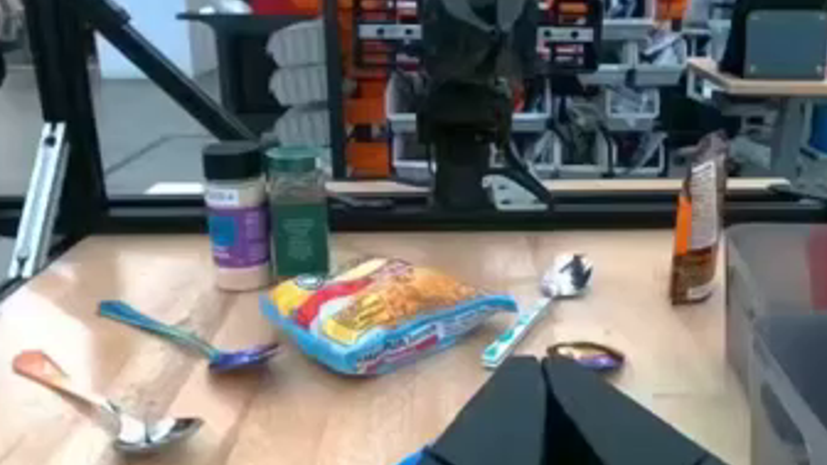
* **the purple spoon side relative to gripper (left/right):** Left.
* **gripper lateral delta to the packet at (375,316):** 6.3 cm to the left.
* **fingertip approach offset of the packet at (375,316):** 35.2 cm.
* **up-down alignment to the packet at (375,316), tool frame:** 15.6 cm down.
